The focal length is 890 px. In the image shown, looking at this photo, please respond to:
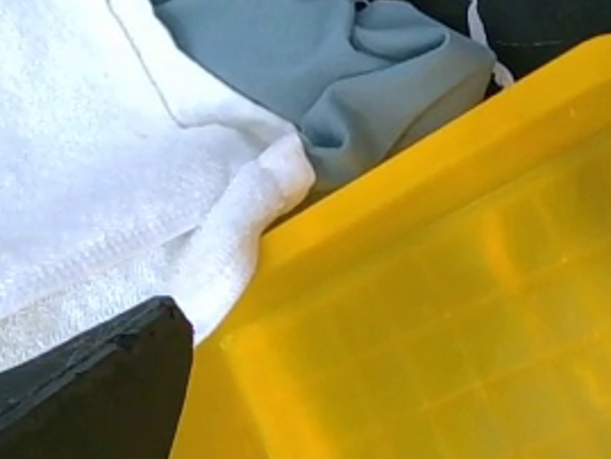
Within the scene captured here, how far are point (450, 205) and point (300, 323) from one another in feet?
0.29

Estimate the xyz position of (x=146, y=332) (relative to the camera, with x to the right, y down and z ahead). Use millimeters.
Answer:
(-23, 15, 137)

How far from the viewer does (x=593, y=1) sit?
11.00 inches

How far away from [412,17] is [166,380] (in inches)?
6.98

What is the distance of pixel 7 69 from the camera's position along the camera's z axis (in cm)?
32.4

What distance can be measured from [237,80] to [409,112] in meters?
0.07

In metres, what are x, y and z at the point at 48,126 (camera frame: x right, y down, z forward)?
(-0.088, -0.036, 0.326)

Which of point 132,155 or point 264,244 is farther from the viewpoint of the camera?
point 132,155

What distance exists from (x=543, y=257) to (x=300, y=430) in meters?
0.13

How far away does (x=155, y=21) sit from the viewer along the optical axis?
326 mm

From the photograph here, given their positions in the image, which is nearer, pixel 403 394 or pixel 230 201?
pixel 230 201

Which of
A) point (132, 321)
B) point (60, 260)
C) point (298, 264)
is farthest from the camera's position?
point (298, 264)

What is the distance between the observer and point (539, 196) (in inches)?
11.67

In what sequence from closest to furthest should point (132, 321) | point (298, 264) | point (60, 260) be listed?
point (132, 321) → point (60, 260) → point (298, 264)

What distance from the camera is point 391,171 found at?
0.26 metres

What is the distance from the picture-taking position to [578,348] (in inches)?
11.61

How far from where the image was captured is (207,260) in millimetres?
285

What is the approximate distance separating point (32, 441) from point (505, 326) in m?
0.23

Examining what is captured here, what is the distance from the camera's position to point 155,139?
0.33 m

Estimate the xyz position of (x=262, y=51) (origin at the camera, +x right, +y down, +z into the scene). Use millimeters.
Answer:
(-14, -60, 304)

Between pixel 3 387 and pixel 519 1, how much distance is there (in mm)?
234

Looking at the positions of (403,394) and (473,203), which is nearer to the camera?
(473,203)

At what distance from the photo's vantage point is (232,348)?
38.4 cm
